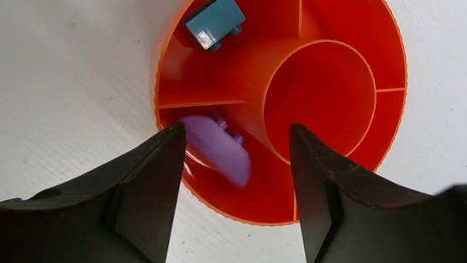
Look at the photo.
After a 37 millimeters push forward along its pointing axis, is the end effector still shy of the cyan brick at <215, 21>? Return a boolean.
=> True
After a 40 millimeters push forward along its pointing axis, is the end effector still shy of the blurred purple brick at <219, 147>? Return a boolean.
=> False
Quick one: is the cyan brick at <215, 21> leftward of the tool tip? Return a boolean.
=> True
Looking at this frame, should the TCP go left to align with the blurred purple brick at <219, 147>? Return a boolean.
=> True
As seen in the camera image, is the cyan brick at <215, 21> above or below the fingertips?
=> Above
